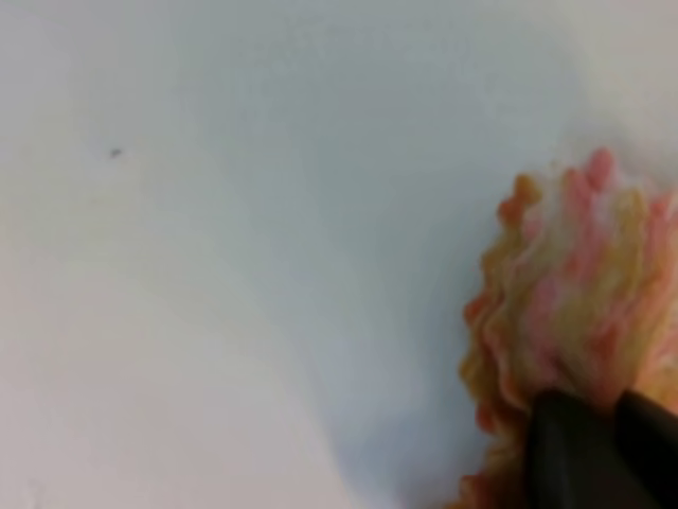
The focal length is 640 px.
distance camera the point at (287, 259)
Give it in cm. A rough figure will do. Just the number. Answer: 14
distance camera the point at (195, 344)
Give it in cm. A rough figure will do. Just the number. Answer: 13
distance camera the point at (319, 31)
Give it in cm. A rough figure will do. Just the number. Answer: 14
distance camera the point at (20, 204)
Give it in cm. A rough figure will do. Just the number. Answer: 13
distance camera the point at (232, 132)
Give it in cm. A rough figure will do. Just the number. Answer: 14
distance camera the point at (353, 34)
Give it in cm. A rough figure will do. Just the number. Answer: 14
